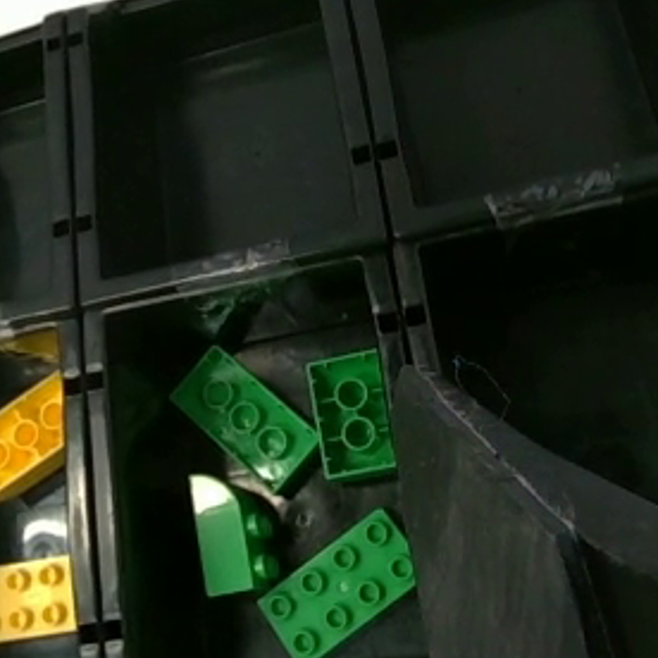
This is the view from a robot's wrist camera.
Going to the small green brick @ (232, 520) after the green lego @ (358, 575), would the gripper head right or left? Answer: left
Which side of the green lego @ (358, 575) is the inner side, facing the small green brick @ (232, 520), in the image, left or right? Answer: left
